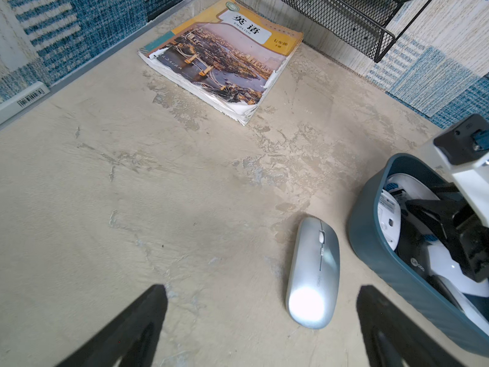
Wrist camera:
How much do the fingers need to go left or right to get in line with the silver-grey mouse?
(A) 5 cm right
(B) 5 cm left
(A) 5 cm right
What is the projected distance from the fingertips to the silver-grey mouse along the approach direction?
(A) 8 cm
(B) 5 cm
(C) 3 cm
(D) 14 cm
(A) 8 cm
